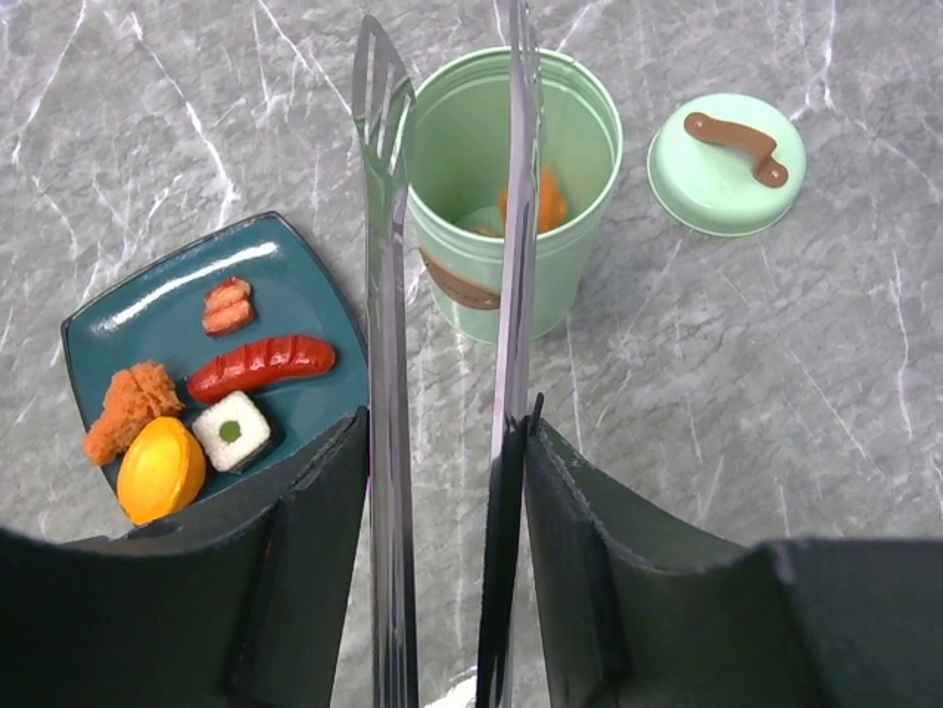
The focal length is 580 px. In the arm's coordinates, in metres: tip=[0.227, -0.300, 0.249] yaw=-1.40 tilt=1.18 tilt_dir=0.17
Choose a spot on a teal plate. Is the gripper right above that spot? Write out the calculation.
Teal plate: at (149, 317)
Spot straight below the gripper: (459, 490)
Error right in the image ≈ -0.216 m
Error up in the image ≈ 0.112 m
Image right, in the arm's axes = (cos(yaw), sin(yaw)) = (cos(-1.40), sin(-1.40)) = (0.170, -0.985)
Image up, in the arm's axes = (-sin(yaw), cos(yaw)) = (0.985, 0.170)
Move = error right × image right + error up × image up = -0.216 × (0.170, -0.985) + 0.112 × (0.985, 0.170) = (0.074, 0.232) m
Goal = tip + move = (0.227, -0.300) + (0.074, 0.232) = (0.301, -0.068) m
Distance to move = √(0.074² + 0.232²) = 0.244 m
Lined up (within 0.02 m)? 0.244 ≥ 0.02, so no
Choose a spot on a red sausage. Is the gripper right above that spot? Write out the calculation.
Red sausage: at (263, 362)
Spot straight below the gripper: (459, 490)
Error right in the image ≈ -0.124 m
Error up in the image ≈ 0.074 m
Image right, in the arm's axes = (cos(yaw), sin(yaw)) = (cos(-1.40), sin(-1.40)) = (0.170, -0.985)
Image up, in the arm's axes = (-sin(yaw), cos(yaw)) = (0.985, 0.170)
Move = error right × image right + error up × image up = -0.124 × (0.170, -0.985) + 0.074 × (0.985, 0.170) = (0.052, 0.135) m
Goal = tip + move = (0.227, -0.300) + (0.052, 0.135) = (0.279, -0.165) m
Distance to move = √(0.052² + 0.135²) = 0.145 m
Lined up (within 0.02 m)? 0.145 ≥ 0.02, so no
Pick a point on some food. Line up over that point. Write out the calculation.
Food: at (142, 394)
Spot straight below the gripper: (459, 490)
Error right in the image ≈ -0.197 m
Error up in the image ≈ 0.052 m
Image right, in the arm's axes = (cos(yaw), sin(yaw)) = (cos(-1.40), sin(-1.40)) = (0.170, -0.985)
Image up, in the arm's axes = (-sin(yaw), cos(yaw)) = (0.985, 0.170)
Move = error right × image right + error up × image up = -0.197 × (0.170, -0.985) + 0.052 × (0.985, 0.170) = (0.018, 0.203) m
Goal = tip + move = (0.227, -0.300) + (0.018, 0.203) = (0.245, -0.097) m
Distance to move = √(0.018² + 0.203²) = 0.204 m
Already lined up (within 0.02 m)? 0.204 ≥ 0.02, so no
